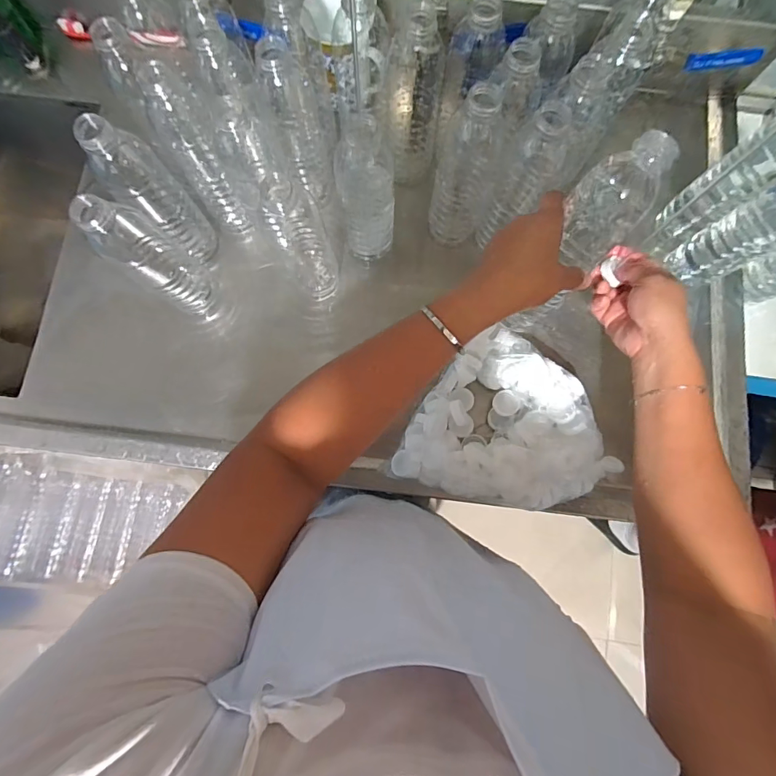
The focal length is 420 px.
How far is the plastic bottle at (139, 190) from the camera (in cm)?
46.4
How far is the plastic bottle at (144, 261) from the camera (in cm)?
46.1
